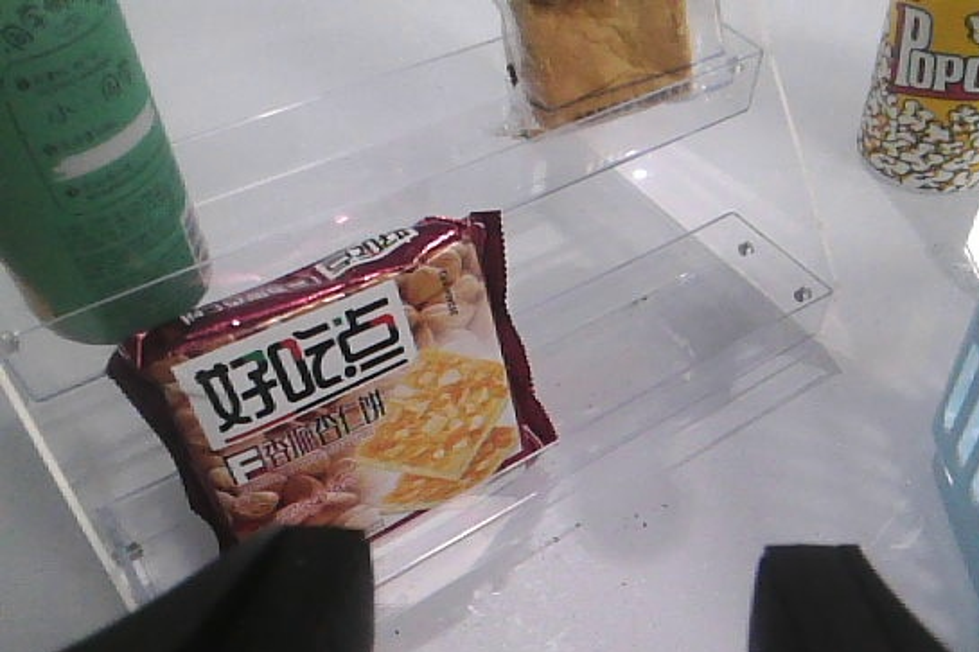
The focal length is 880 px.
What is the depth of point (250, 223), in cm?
52.4
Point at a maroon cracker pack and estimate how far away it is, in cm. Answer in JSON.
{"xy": [349, 394], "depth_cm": 32.6}
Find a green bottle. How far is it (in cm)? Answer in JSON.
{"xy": [97, 220], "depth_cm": 28.3}
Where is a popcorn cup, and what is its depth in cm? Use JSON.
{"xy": [947, 52], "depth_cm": 49.4}
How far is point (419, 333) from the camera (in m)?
0.333
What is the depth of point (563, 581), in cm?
38.1
